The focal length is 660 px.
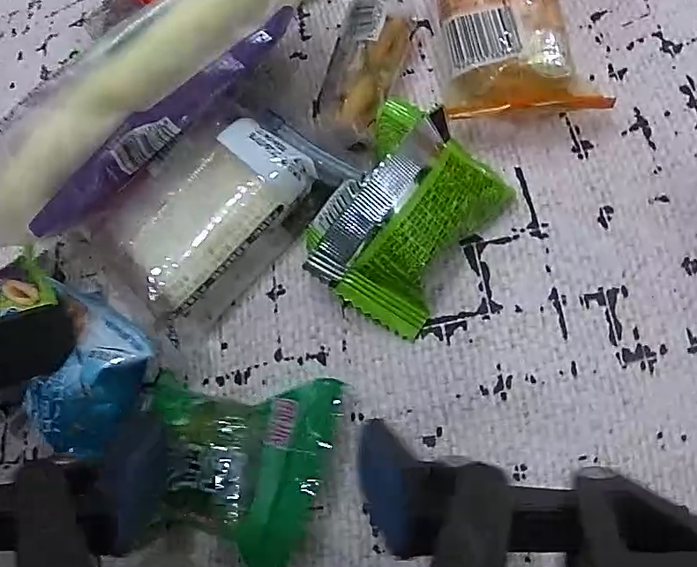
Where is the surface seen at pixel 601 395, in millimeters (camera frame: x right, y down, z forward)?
(67, 29, 164)

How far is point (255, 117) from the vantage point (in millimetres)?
193

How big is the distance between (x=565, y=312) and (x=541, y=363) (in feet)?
0.05

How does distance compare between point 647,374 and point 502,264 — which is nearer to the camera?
point 647,374

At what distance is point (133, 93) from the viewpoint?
0.18m

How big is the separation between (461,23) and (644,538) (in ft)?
0.52

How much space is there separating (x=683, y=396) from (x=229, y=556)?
0.13 meters

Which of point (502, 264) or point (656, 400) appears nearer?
point (656, 400)

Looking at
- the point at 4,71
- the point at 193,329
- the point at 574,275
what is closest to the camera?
the point at 574,275

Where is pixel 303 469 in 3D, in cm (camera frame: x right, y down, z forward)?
(-1.0, 4.5, 15.6)

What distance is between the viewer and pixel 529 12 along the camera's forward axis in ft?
0.60

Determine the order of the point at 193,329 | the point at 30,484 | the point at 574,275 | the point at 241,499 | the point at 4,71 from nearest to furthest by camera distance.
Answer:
the point at 30,484 → the point at 241,499 → the point at 574,275 → the point at 193,329 → the point at 4,71

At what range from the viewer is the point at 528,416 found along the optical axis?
166 millimetres

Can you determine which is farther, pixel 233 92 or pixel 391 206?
pixel 233 92

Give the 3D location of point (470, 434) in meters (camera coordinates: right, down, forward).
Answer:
(0.032, 0.039, 0.167)

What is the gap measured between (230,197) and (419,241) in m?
0.06

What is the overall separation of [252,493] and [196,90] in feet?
0.36

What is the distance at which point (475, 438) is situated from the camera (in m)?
0.17

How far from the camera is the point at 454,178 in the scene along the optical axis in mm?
173

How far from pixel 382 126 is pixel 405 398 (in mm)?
76

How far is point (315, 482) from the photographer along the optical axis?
15.8cm

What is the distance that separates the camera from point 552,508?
0.09 metres

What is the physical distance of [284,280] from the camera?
197 mm
